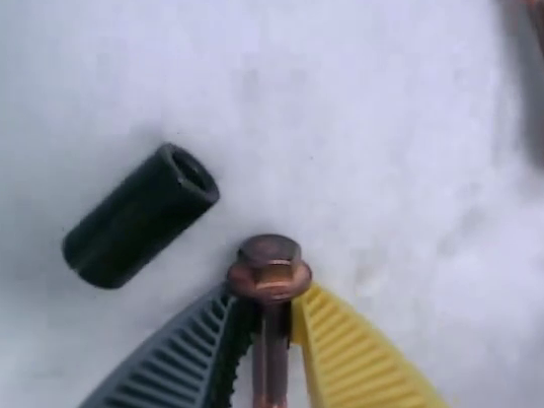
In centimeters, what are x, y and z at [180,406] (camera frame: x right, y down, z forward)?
(-1.6, 3.6, 8.3)

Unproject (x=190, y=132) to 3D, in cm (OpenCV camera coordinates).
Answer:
(-1.9, -1.7, 11.1)

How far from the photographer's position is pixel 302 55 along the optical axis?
105 mm

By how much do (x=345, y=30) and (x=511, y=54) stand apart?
0.04m

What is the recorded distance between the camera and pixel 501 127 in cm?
10.9

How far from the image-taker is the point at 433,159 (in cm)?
11.2

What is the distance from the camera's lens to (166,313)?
5.02 inches

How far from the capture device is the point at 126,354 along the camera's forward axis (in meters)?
0.13

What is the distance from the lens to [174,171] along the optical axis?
101 millimetres

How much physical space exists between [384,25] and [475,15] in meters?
0.02

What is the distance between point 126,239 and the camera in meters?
0.10

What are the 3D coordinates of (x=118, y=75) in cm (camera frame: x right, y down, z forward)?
(-3.5, -2.9, 10.7)

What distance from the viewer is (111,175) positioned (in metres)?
0.12

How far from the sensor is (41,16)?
0.10m

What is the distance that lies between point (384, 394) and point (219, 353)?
35 millimetres

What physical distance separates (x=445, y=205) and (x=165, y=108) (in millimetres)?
73

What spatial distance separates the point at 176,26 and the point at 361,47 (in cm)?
4.1

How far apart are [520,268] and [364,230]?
0.147 feet
